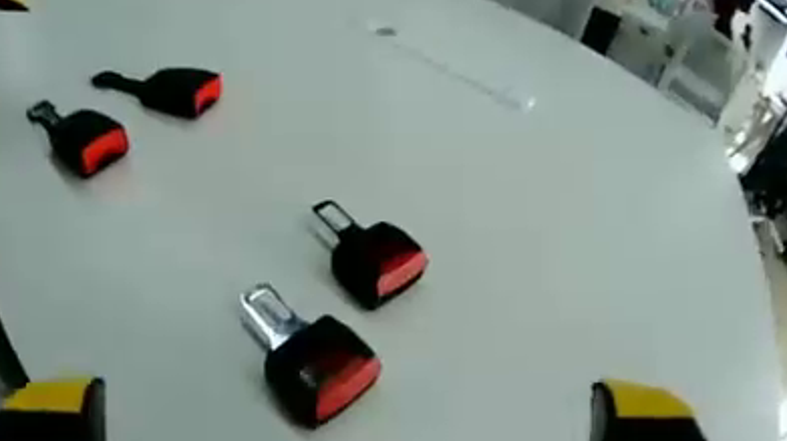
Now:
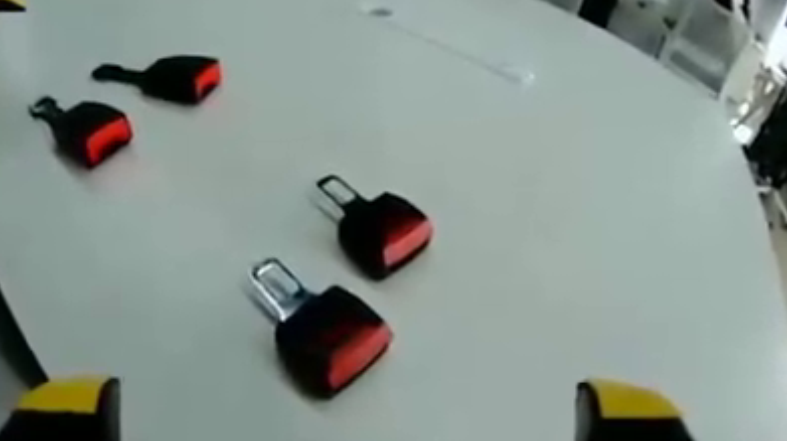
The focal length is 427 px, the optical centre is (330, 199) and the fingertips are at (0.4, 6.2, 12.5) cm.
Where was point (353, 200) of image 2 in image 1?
[348, 227]
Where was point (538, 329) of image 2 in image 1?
[527, 362]
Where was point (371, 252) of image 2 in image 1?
[364, 282]
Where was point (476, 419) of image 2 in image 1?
out of view
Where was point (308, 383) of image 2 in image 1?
[296, 413]
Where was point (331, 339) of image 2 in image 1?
[320, 370]
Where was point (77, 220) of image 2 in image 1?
[70, 232]
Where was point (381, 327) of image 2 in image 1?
[371, 359]
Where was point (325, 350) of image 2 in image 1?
[314, 381]
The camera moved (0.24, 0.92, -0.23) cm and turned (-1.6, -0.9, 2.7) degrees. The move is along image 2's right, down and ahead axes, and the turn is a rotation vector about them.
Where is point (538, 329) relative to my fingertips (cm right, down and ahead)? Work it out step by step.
Match in image 1: (527, 362)
Lens distortion: too large to triangulate
Estimated depth: about 25.0 cm
Right of the camera: about 13.8 cm
Down from the camera: about 8.6 cm
From the fingertips = (right, down, depth) - fingertips = (13.8, 8.6, 25.0) - (0.4, 6.2, 12.5) = (13.4, 2.4, 12.5) cm
Would the fingertips close on that exact spot? no
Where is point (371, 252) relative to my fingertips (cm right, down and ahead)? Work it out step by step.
Match in image 1: (364, 282)
Lens distortion: small
Corrected for the turn = (364, 282) rotated by (1.6, 0.9, -2.7) degrees = (374, 268)
Shift in y = 268 - 252 = 16 px
Pixels from centre = 268 - 199 = 69 px
Depth = (focal length * move down - pixels from centre * move ahead) / shift = (427 * 0.92 - 69 * (-0.23)) / 16 = (392.84 - (-15.87)) / 16 = 408.71 / 16 = 25.5 cm
Right of the camera = (x - centre x) * depth / focal length = (371 - 330) * 25.5 / 427 = 2.4 cm
Down from the camera = (y - centre y) * depth / focal length = (252 - 199) * 25.5 / 427 = 3.2 cm
From the fingertips = (right, down, depth) - fingertips = (2.4, 3.2, 25.5) - (0.4, 6.2, 12.5) = (2.0, -3.0, 13.0) cm
Would the fingertips close on that exact spot? no
